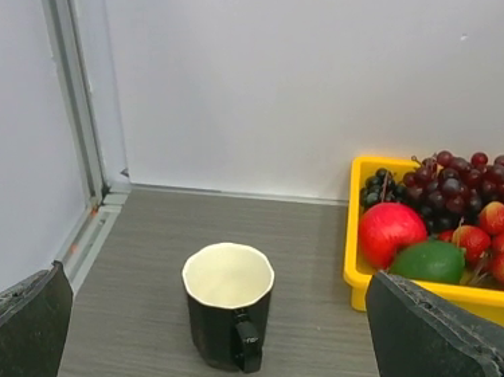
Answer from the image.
**Question:** Can you tell me the distance from the gripper's fingers to the black cup near column 227, row 278 in cm?
**Answer:** 36.6 centimetres.

